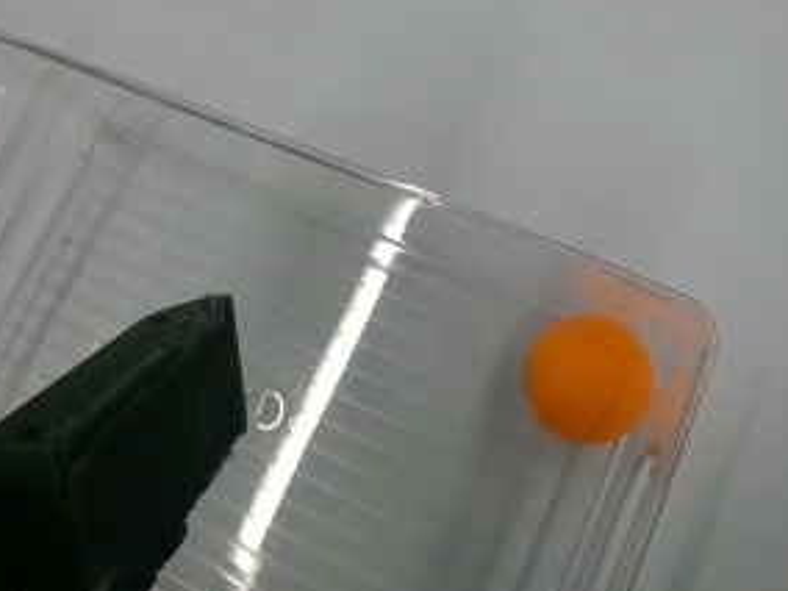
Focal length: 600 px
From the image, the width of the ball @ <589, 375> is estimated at 3.9 cm.
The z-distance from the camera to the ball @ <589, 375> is 17.6 cm.
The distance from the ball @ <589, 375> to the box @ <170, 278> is 17.5 cm.
